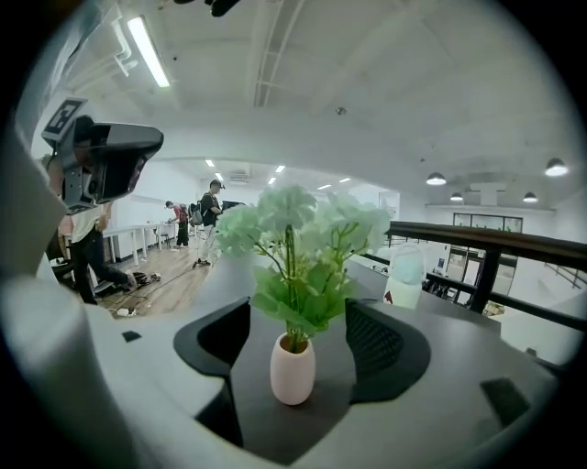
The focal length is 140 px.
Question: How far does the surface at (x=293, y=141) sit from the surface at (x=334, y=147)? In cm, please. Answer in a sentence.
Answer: The Euclidean distance from the surface at (x=334, y=147) to the surface at (x=293, y=141) measures 105.0 cm.

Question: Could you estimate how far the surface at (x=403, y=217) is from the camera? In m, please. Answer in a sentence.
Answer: The surface at (x=403, y=217) appears at a camera distance of 4.474 m.

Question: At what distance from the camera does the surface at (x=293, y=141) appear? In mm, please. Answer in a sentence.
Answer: The surface at (x=293, y=141) appears at a camera distance of 2777 mm.

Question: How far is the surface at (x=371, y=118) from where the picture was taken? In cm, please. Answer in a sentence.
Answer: The estimated depth of the surface at (x=371, y=118) from the camera is 258.8 cm.

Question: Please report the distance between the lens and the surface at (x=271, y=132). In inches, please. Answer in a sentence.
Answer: The distance between the lens and the surface at (x=271, y=132) is 101.6 in.

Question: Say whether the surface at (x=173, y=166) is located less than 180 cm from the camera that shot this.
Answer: Nope.

